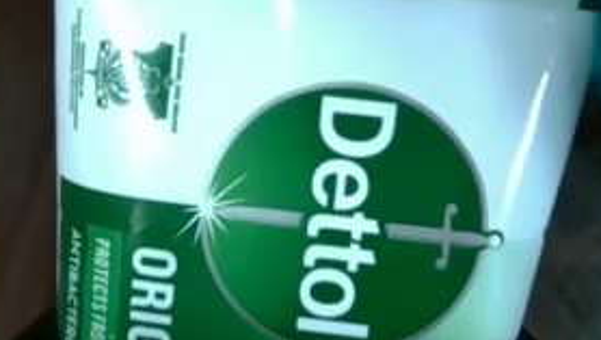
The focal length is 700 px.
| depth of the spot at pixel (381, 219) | 7cm |
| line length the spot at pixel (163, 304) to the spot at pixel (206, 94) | 2cm |
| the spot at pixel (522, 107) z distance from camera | 6cm |
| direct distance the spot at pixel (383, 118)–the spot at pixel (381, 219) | 1cm |
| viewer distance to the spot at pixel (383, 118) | 6cm |
